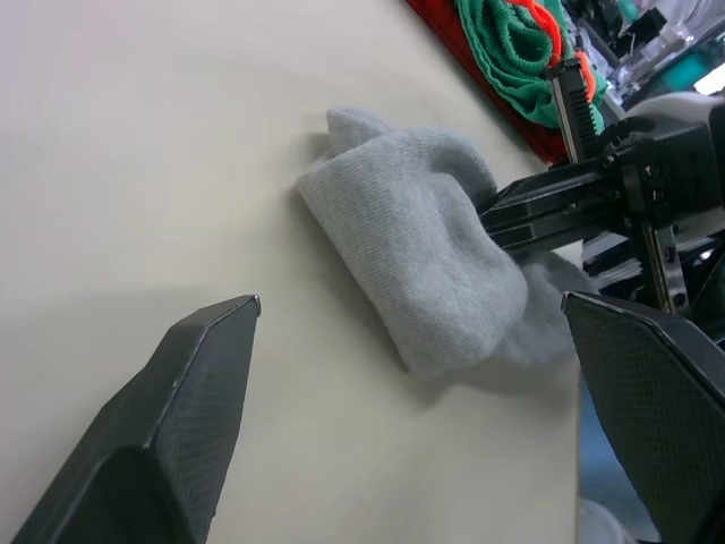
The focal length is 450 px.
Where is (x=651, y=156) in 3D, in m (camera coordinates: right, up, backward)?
(0.106, 0.042, -0.160)

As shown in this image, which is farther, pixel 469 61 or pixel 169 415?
pixel 469 61

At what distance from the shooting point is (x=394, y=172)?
13.6cm

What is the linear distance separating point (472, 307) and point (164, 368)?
0.097m

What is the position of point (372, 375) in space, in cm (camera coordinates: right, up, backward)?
(0.3, -3.2, -13.6)

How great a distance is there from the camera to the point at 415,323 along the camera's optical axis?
0.429 feet

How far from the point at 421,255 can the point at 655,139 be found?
3.99 inches

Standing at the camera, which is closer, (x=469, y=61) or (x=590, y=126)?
(x=590, y=126)

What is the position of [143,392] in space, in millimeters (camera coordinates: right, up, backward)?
(-30, -17, -61)

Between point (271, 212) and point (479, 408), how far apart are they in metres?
0.101

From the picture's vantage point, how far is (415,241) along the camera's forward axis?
0.132 m

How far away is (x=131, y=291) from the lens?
0.336 ft

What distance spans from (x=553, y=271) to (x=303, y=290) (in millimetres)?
126

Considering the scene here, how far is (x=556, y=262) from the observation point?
0.675 feet

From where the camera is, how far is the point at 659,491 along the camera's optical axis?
67 millimetres

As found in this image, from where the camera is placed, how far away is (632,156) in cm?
16.4

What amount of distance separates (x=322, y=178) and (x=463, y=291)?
0.183 ft

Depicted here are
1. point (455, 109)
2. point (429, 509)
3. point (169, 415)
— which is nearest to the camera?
point (169, 415)

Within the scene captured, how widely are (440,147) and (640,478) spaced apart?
0.113 metres

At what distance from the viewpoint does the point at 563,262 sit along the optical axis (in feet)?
0.689

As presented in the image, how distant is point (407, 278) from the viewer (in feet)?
0.424

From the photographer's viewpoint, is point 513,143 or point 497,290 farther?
point 513,143

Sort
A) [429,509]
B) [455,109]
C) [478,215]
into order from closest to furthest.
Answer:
[429,509] → [478,215] → [455,109]
